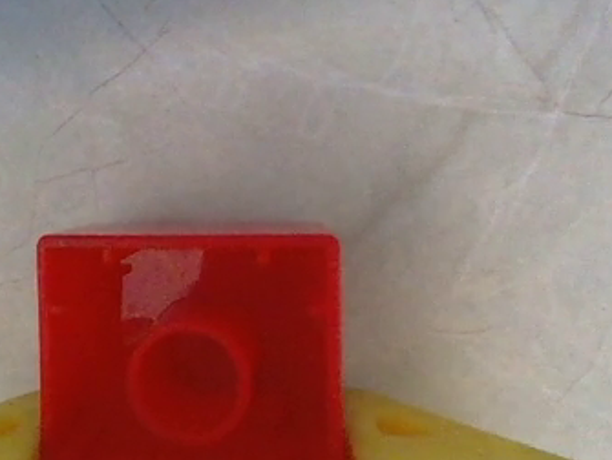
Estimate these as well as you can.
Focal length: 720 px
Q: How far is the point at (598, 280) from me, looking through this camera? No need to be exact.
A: About 98 millimeters
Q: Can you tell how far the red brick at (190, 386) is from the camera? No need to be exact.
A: About 77 millimeters
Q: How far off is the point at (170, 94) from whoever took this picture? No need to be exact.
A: About 96 millimeters
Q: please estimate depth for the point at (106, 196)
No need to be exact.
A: About 98 millimeters
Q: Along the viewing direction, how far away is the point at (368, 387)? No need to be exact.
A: About 100 millimeters
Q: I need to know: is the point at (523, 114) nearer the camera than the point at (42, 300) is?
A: No
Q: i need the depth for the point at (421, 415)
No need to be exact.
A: About 86 millimeters
